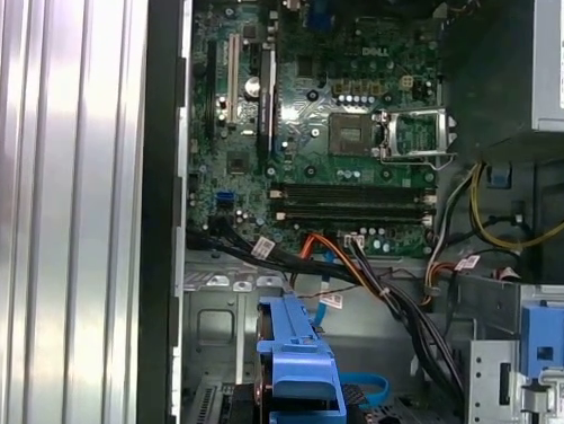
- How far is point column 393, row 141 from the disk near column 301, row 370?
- Roughly 0.353 m.
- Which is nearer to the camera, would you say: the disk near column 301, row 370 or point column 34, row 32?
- The disk near column 301, row 370 is closest.
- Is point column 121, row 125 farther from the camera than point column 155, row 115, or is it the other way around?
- Point column 121, row 125 is more distant.
